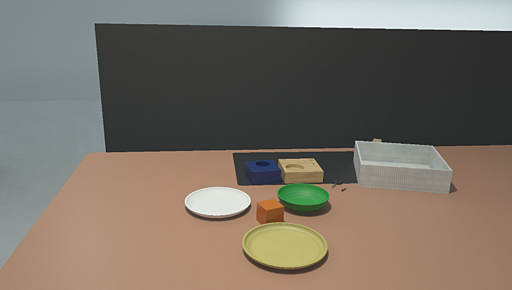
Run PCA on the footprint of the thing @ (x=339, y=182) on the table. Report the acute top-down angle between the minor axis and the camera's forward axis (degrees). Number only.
61
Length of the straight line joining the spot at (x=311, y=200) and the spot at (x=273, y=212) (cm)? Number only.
15.9
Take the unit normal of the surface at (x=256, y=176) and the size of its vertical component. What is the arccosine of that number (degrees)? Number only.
90
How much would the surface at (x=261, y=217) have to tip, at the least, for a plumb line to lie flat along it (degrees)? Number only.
0
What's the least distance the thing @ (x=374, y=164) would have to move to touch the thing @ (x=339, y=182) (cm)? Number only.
3.9
